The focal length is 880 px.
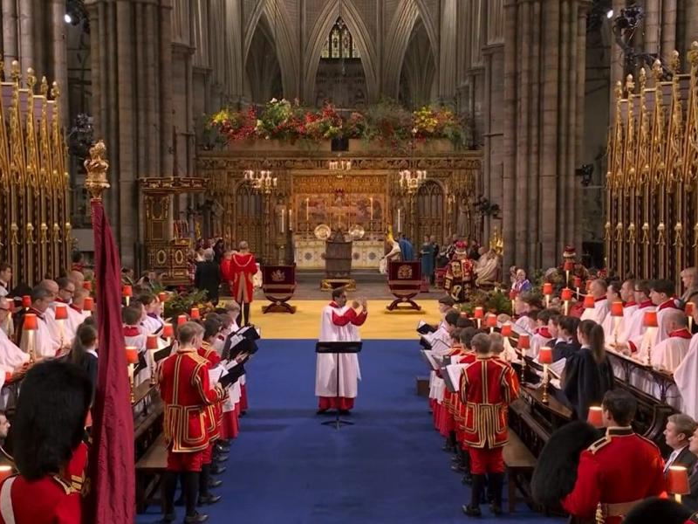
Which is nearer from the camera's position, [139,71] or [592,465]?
[592,465]

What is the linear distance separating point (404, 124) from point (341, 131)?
2.34 m

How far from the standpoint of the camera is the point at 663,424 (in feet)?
25.4

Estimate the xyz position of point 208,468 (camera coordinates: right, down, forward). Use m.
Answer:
(-1.42, 2.08, 8.81)

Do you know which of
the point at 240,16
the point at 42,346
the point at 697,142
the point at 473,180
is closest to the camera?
the point at 42,346

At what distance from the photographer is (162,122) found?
2457 cm

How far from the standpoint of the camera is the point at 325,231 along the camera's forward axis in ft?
108

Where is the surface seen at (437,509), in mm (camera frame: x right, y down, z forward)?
(856, 2392, 8476)

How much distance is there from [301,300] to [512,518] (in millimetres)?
16875

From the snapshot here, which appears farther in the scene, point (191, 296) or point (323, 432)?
point (191, 296)

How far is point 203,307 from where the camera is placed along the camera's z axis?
15.9 m

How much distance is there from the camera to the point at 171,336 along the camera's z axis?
37.1ft

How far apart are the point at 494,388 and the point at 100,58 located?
1849 centimetres

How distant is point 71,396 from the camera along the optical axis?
11.2ft

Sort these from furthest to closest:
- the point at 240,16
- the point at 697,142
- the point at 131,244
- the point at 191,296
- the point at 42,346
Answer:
1. the point at 240,16
2. the point at 131,244
3. the point at 191,296
4. the point at 697,142
5. the point at 42,346

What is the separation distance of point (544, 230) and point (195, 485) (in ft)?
57.4

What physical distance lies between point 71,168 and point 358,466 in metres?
25.0

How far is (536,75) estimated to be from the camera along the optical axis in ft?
78.9

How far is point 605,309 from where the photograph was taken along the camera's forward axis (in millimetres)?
11778

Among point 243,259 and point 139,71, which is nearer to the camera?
point 243,259

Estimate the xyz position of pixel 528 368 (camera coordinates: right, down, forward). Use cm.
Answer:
(207, 123, 1010)

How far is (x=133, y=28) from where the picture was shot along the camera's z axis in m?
23.5

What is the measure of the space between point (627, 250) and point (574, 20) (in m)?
9.42
